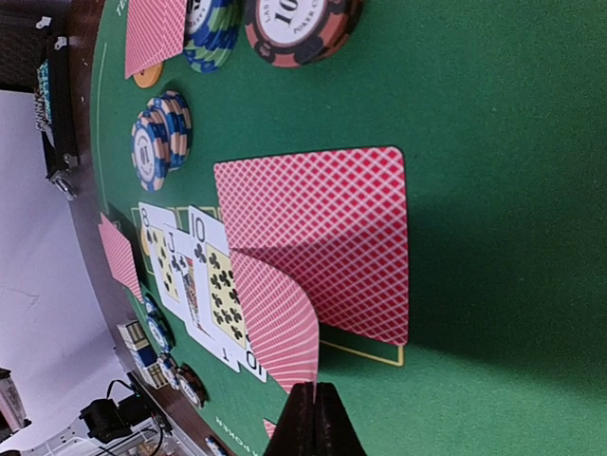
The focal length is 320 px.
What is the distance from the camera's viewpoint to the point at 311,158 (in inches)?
3.98

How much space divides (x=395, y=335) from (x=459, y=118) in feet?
0.228

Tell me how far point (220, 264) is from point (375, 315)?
87mm

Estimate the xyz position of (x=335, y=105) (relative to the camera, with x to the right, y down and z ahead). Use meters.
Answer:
(0.008, -0.035, 0.090)

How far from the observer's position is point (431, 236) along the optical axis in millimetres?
82

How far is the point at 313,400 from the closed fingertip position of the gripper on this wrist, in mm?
12

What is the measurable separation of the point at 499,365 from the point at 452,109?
7.2 cm

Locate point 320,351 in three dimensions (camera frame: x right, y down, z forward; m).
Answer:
(0.005, 0.051, 0.126)

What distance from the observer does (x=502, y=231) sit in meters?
0.069

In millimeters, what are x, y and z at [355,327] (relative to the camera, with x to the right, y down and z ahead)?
(17, 36, 109)

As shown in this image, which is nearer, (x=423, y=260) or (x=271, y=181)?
(x=423, y=260)

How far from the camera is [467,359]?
0.084 metres

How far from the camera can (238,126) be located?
0.395 feet

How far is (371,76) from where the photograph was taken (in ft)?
0.262

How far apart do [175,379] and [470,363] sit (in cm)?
28.8

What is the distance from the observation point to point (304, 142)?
10.2cm

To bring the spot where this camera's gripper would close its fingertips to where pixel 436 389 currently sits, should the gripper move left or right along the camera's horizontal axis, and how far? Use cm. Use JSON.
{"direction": "right", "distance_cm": 4.2}

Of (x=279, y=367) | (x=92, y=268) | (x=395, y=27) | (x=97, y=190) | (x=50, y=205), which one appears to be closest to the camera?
(x=395, y=27)

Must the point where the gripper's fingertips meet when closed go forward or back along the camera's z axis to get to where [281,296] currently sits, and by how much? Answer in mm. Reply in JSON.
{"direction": "forward", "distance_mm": 34}

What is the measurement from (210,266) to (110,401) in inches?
24.39

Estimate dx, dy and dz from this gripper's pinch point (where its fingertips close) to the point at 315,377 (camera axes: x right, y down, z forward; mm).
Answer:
(1, 4, 24)

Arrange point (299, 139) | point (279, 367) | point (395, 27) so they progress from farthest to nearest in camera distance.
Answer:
point (279, 367) > point (299, 139) > point (395, 27)

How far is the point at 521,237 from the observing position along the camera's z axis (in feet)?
0.216

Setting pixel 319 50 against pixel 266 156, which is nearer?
pixel 319 50

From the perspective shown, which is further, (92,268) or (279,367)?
(92,268)

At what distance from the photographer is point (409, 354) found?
0.097m

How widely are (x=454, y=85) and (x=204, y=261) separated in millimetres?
147
